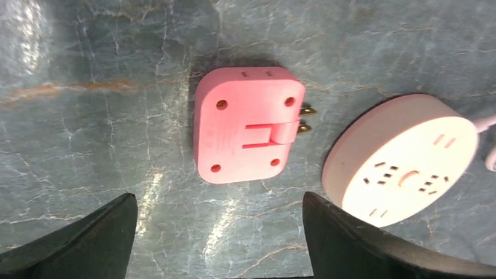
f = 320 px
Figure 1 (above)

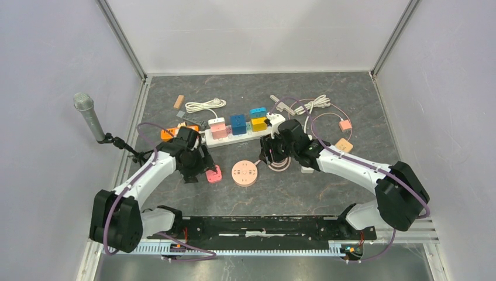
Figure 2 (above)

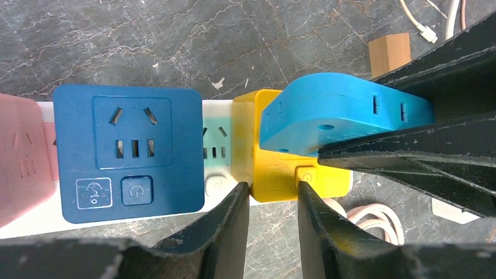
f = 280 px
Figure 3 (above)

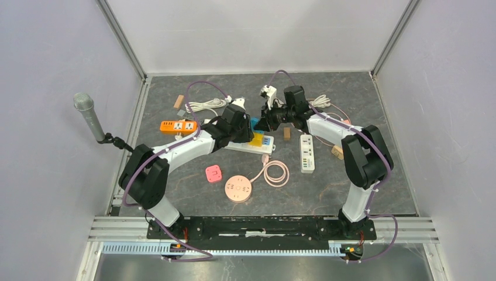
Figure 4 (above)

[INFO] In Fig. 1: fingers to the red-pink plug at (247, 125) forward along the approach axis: 3.8 centimetres
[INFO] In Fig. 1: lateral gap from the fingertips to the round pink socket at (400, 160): right 11.4 centimetres
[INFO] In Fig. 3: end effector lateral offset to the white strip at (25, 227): left 14.1 centimetres
